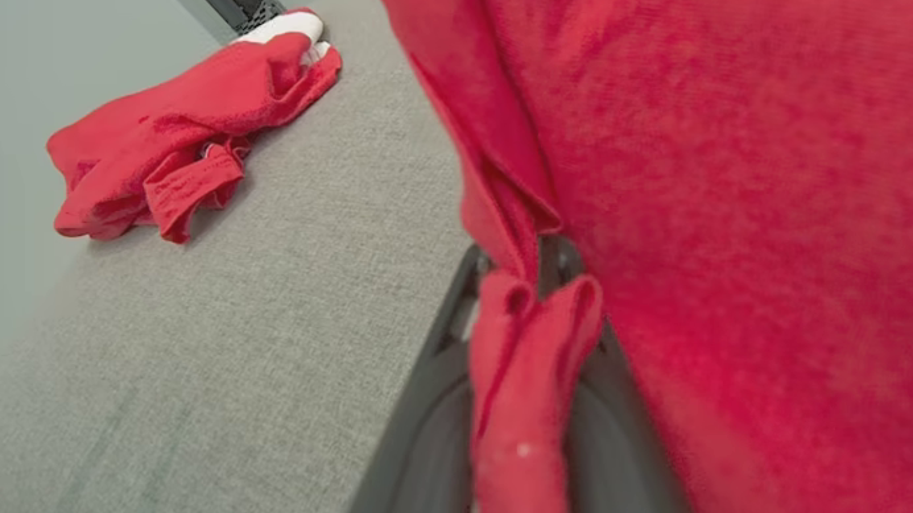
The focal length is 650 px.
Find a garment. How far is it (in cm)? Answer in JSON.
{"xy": [147, 156], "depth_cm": 36.0}
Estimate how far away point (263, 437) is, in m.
0.23
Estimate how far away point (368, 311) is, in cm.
23.6
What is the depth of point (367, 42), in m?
0.41
